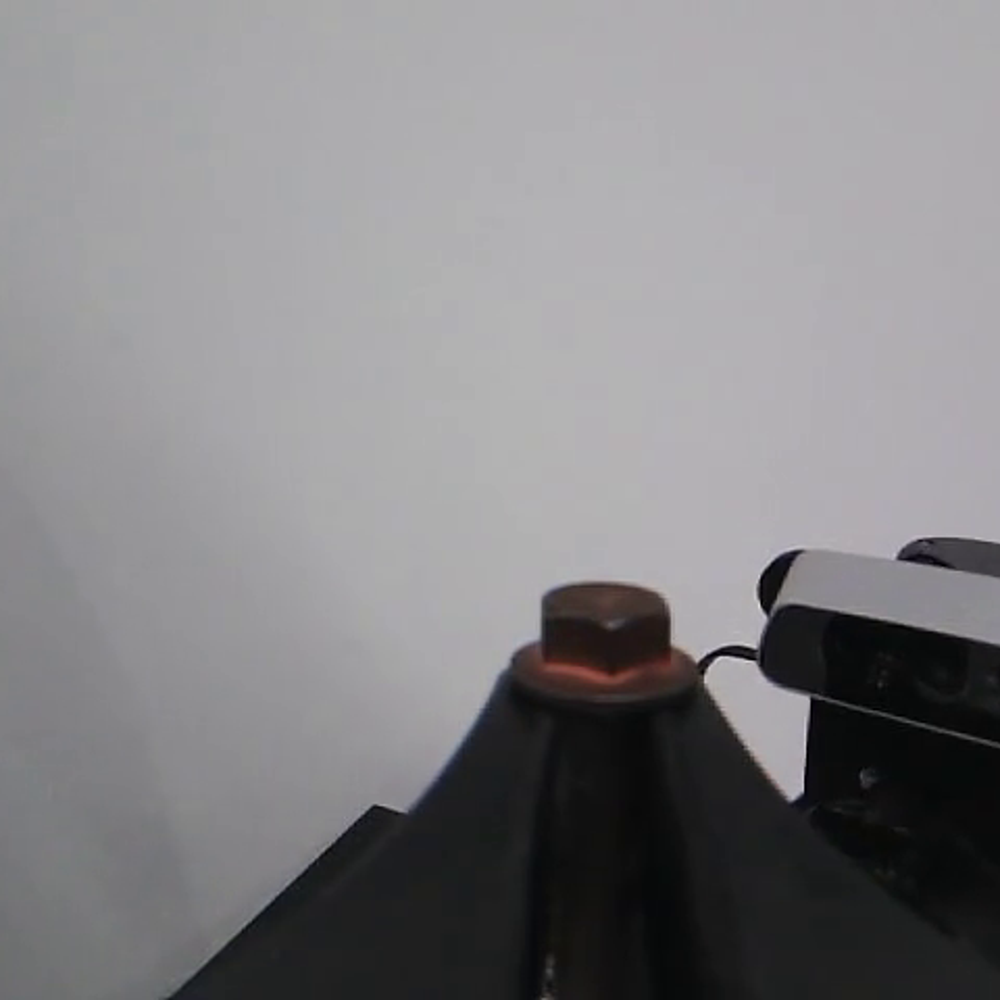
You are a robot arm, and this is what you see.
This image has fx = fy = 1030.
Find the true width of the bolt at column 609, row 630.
13 millimeters

